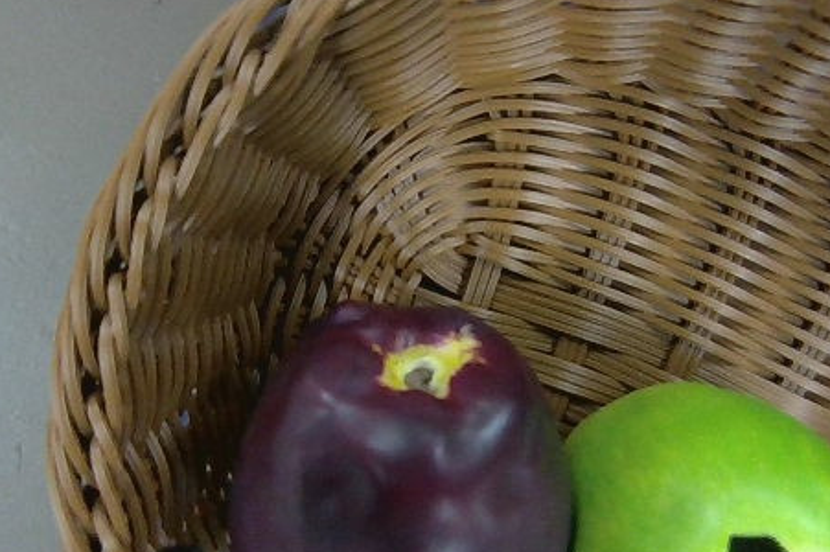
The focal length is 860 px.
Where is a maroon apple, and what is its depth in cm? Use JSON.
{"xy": [400, 495], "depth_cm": 16.7}
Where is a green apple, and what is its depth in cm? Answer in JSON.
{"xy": [685, 464], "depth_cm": 18.4}
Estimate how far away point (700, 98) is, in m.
0.23
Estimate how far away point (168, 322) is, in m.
0.20
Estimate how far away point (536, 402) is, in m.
0.19
